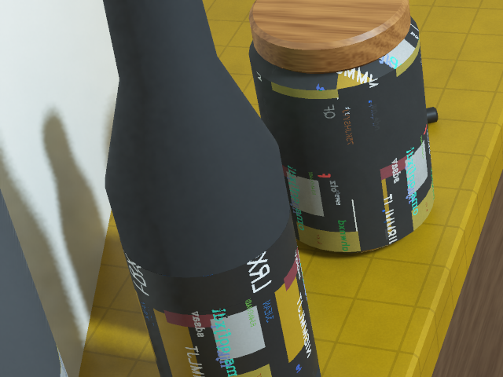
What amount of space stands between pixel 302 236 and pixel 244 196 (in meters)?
0.185

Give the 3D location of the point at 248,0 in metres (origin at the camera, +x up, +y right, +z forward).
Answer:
(0.117, -0.002, 0.794)

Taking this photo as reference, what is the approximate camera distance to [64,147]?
573 mm

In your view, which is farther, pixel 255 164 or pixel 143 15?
pixel 255 164

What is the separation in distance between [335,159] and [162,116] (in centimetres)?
16.9

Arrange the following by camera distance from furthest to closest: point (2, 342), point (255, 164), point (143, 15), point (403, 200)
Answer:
point (403, 200) > point (255, 164) > point (143, 15) > point (2, 342)

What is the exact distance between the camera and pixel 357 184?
560 mm

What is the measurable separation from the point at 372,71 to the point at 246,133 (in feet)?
0.444

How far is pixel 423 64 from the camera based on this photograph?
0.706 m

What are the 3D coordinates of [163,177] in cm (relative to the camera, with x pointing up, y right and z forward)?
(0.3, -2.8, 40.3)

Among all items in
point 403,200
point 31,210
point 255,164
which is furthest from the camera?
point 403,200

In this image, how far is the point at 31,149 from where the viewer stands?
523 mm

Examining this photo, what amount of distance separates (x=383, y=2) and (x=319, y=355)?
15.2 centimetres

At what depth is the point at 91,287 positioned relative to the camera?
59.4 centimetres

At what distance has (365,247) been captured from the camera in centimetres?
58.2

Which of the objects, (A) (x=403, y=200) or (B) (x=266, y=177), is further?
(A) (x=403, y=200)

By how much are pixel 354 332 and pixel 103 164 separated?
167 mm

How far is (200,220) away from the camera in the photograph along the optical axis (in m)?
0.406

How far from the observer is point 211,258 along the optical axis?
41.6 centimetres

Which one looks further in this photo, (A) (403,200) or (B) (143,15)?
(A) (403,200)

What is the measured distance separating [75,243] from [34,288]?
0.246 meters

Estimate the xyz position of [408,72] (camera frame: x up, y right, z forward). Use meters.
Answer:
(0.049, 0.067, 0.542)

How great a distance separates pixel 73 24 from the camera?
61.2 cm
